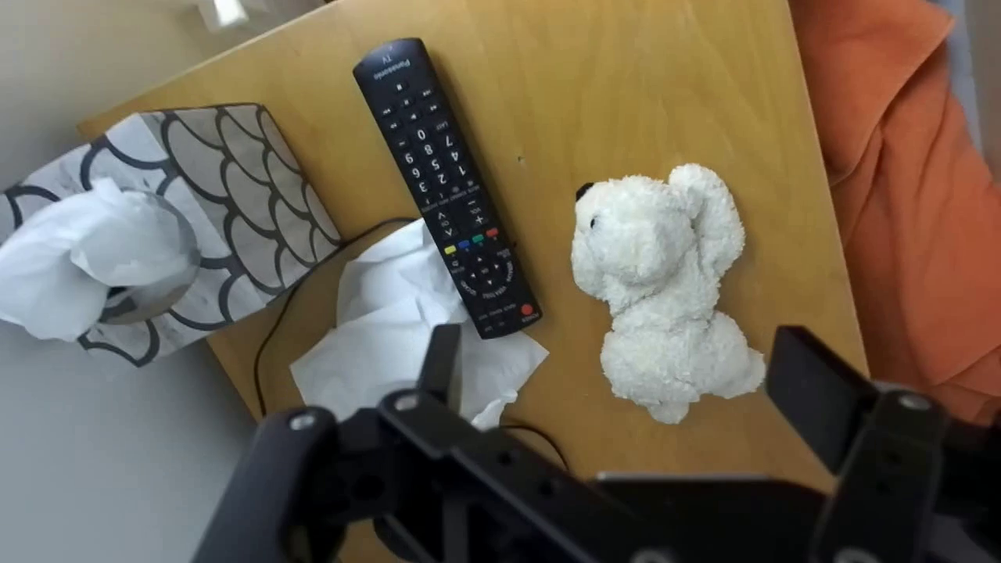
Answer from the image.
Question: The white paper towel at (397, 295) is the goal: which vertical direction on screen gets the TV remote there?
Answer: down

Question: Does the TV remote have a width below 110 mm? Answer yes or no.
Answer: yes

